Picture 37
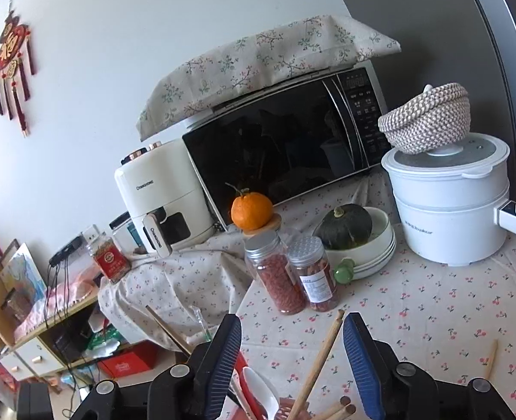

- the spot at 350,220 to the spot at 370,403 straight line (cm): 40.7
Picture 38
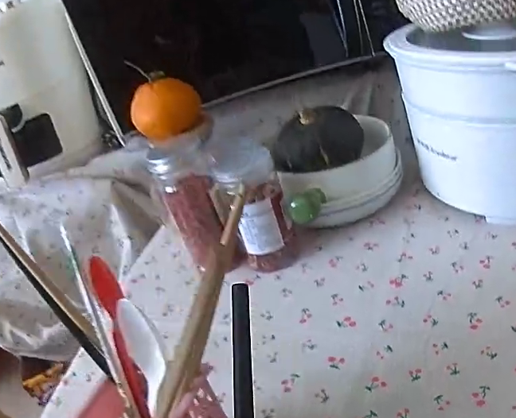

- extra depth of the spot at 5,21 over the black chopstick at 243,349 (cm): 49.6
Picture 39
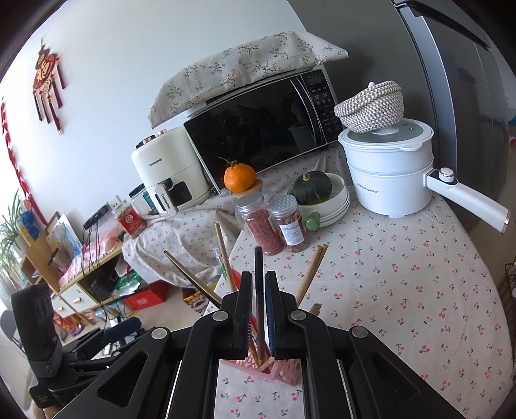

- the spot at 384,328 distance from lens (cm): 22.7
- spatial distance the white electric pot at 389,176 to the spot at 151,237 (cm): 75.9
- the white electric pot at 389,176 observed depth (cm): 31.9
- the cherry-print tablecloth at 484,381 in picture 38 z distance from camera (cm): 31.4
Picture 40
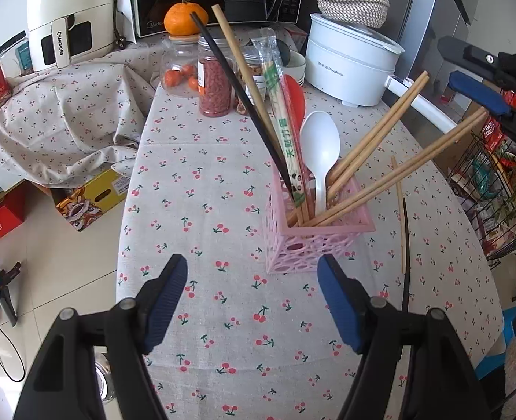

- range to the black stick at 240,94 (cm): 13.3
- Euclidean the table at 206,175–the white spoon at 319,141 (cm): 16.9
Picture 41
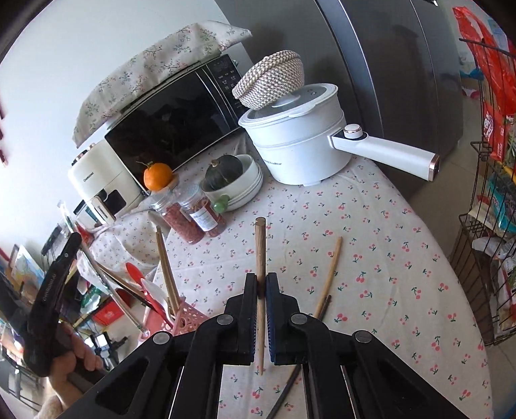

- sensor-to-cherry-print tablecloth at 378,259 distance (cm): 26.0
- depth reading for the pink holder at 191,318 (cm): 24.1
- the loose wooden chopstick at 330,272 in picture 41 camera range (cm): 28.1
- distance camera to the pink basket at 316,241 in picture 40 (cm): 17.5
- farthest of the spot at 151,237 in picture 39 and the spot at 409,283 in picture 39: spot at 151,237 in picture 39
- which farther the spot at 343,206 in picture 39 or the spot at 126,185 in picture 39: spot at 126,185 in picture 39
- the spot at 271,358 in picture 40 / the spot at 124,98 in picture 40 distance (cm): 55.5
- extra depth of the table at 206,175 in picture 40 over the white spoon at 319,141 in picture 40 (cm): 12.0
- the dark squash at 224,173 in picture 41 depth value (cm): 48.0
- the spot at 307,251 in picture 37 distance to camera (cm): 38.3
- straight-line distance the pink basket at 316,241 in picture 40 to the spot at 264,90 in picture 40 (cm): 28.4
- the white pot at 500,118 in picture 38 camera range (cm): 39.4
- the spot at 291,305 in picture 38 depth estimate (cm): 45.0
